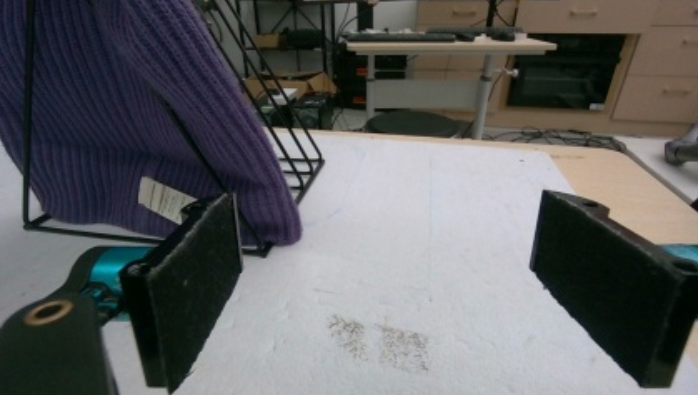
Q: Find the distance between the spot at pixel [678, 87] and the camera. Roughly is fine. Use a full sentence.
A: From the lens, the spot at pixel [678, 87] is about 221cm away.
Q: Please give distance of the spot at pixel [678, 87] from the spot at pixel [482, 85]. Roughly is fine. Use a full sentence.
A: From the spot at pixel [678, 87] to the spot at pixel [482, 85] it is 141cm.
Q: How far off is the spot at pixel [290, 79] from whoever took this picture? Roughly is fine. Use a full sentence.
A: As far as I can tell, the spot at pixel [290, 79] is 280cm from the camera.
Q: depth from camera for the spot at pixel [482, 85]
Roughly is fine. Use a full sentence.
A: In this image, the depth of the spot at pixel [482, 85] is roughly 183cm.
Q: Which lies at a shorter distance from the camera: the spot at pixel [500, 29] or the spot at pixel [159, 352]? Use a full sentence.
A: Measured from the camera, the closer of the spot at pixel [500, 29] and the spot at pixel [159, 352] is the spot at pixel [159, 352].
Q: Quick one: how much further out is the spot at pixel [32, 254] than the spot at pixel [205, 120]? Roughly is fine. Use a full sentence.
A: Along the optical axis, the spot at pixel [32, 254] lies beyond the spot at pixel [205, 120] by 5cm.
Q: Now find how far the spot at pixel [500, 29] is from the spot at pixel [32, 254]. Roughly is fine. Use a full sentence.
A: A string stretched from the spot at pixel [32, 254] to the spot at pixel [500, 29] would measure 188cm.
